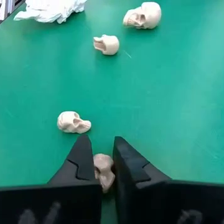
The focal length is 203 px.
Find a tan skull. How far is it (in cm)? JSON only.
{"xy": [104, 171], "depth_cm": 9.3}
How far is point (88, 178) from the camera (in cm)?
6.5
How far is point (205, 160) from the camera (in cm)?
9.9
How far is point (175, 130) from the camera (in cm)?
10.9
